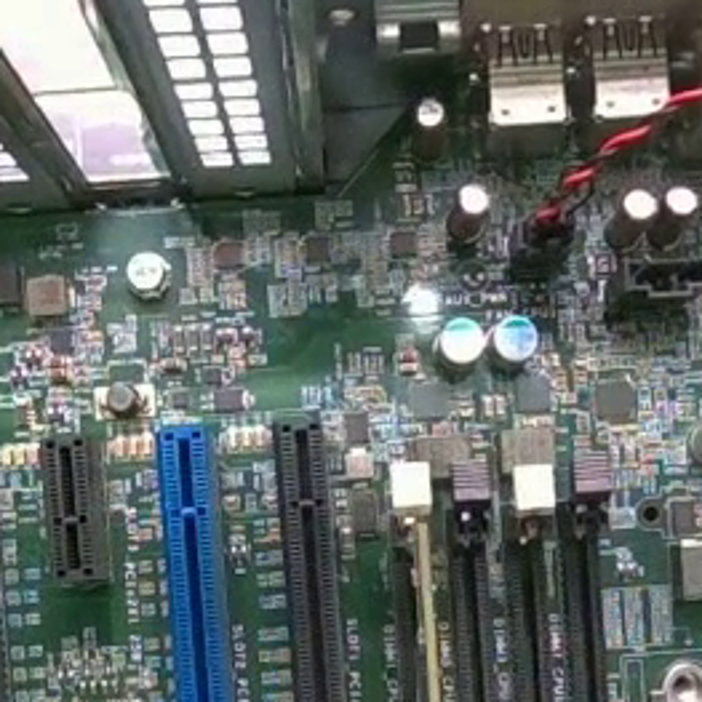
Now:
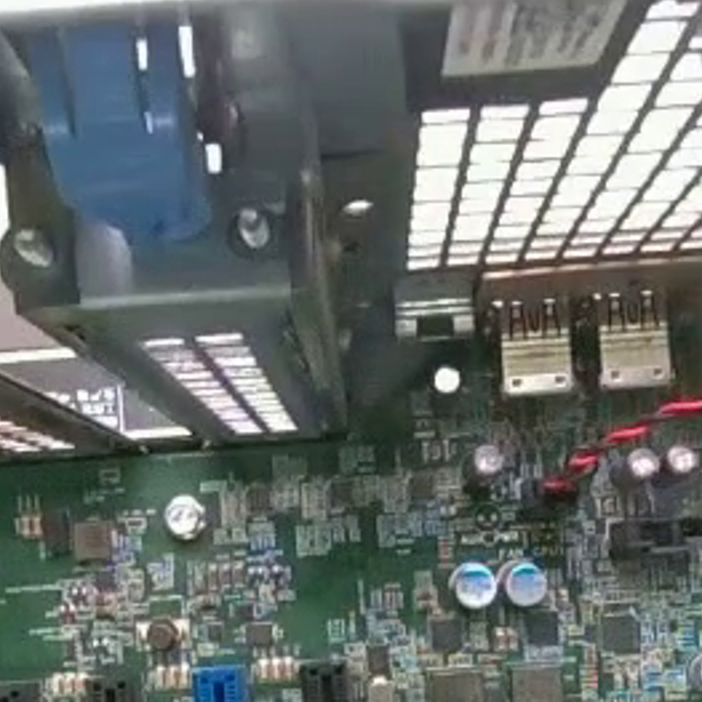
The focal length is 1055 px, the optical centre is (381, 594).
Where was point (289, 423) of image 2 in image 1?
[264, 149]
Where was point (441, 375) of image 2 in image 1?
[424, 109]
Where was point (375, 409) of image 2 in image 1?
[353, 160]
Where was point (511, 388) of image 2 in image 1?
[499, 120]
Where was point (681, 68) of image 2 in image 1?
out of view
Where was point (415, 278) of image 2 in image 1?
out of view
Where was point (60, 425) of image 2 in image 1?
[9, 114]
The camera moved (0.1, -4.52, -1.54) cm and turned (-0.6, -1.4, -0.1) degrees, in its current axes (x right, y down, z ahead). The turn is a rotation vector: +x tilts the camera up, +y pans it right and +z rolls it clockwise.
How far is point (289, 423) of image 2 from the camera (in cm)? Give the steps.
In image 1: (264, 149)
Lens distortion: small
With the camera's turn undone = (264, 149) rotated by (0.6, 1.4, 0.1) degrees = (290, 137)
Parallax in y = 137 - 423 = -286 px
Pixels from centre = 137 - 594 = -457 px
Depth = (focal length × move down - pixels from centre × move ahead) / parallax = (1055 × (-4.52) - (-457) × (-1.54)) / (-286) = (-4768.6 - 703.78) / (-286) = -5472.38 / (-286) = 19.1 cm
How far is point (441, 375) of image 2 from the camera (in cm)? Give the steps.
In image 1: (424, 109)
Lens distortion: small
With the camera's turn undone = (424, 109) rotated by (0.6, 1.4, 0.1) degrees = (451, 95)
Parallax in y = 95 - 375 = -280 px
Pixels from centre = 95 - 594 = -499 px
Depth = (focal length × move down - pixels from centre × move ahead) / parallax = (1055 × (-4.52) - (-499) × (-1.54)) / (-280) = (-4768.6 - 768.46) / (-280) = -5537.06 / (-280) = 19.8 cm
